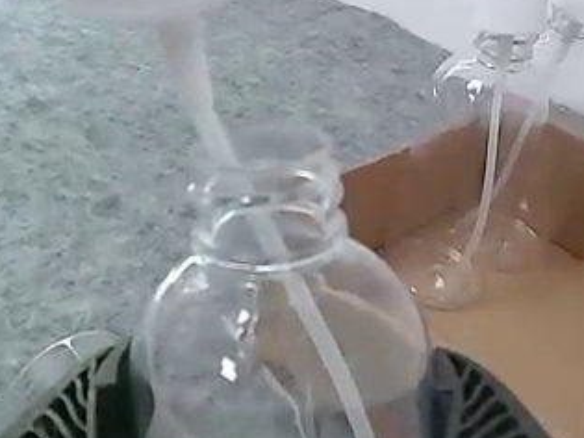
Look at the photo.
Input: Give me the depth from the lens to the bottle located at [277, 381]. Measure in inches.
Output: 4.5
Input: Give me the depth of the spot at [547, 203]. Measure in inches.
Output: 15.9
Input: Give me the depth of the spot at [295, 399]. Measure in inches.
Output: 4.5
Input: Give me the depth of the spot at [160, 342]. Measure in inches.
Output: 4.7
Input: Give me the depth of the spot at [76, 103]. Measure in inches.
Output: 18.7
